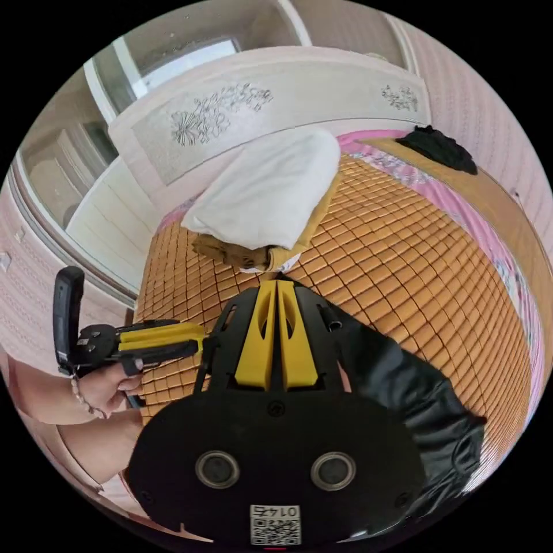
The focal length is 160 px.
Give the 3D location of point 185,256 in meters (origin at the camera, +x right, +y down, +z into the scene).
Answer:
(-0.275, -0.077, 0.436)

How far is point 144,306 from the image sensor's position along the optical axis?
39.4 cm

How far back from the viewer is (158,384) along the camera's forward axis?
260 mm

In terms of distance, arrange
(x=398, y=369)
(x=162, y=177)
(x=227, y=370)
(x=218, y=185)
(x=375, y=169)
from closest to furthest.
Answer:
(x=227, y=370) → (x=398, y=369) → (x=218, y=185) → (x=375, y=169) → (x=162, y=177)

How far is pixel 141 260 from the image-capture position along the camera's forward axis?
3.430 feet

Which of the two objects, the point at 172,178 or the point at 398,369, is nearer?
the point at 398,369

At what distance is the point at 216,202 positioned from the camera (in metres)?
0.310

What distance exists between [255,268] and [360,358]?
24.2cm

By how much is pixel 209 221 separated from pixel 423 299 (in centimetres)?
43.0

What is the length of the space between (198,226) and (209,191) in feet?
0.358

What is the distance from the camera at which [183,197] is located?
0.665 m

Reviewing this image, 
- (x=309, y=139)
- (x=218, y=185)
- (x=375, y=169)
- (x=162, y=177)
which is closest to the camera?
(x=309, y=139)

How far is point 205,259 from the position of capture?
401 mm

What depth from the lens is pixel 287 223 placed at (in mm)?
252

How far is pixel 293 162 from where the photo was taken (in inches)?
10.69

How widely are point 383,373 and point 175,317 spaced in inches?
16.79

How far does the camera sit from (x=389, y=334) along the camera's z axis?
0.697ft

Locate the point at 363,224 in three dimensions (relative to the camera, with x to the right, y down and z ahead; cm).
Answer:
(19.7, -13.3, 32.8)

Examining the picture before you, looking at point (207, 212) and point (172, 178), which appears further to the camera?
point (172, 178)

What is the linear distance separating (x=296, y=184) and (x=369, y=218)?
201 mm

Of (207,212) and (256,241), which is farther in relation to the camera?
(207,212)

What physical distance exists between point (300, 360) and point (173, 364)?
0.346 meters

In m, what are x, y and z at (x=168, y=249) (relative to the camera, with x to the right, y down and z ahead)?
(-0.388, -0.116, 0.493)
